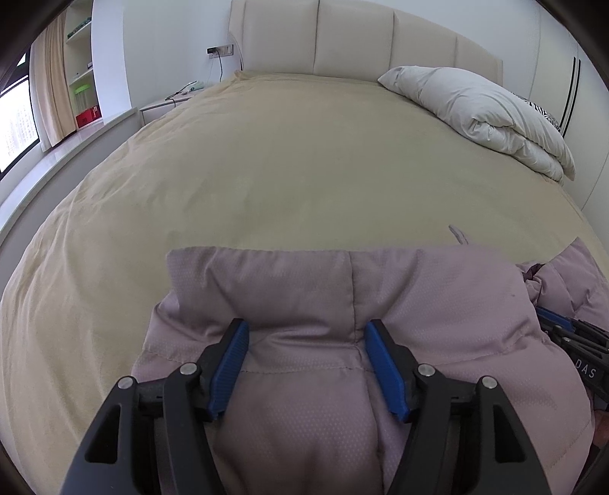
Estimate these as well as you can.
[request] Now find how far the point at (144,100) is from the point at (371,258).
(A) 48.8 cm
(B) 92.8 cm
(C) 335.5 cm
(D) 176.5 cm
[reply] (D)
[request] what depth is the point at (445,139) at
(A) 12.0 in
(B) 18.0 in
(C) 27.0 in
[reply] (B)
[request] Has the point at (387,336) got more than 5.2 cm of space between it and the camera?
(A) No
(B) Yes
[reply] (B)
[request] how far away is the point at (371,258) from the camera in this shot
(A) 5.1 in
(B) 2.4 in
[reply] (A)
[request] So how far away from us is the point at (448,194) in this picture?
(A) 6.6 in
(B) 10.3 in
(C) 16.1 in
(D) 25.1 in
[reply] (B)
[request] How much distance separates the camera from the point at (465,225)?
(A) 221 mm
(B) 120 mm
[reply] (A)
